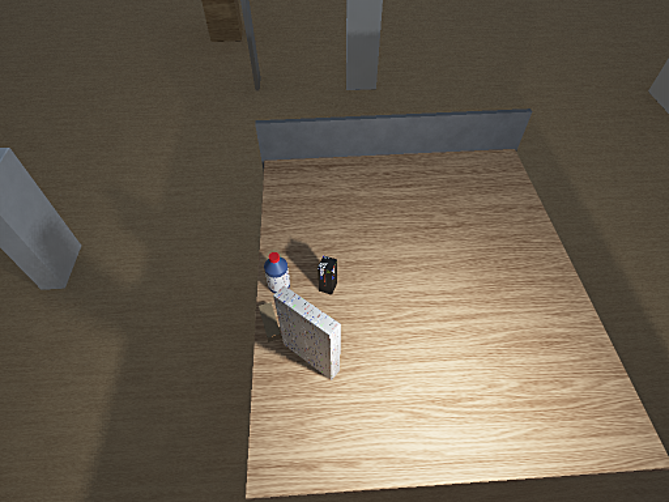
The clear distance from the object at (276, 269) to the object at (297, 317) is 15 cm.
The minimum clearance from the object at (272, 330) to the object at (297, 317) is 2 cm.
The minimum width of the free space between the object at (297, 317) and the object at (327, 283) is 16 cm.
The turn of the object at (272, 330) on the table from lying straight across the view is 71 degrees.
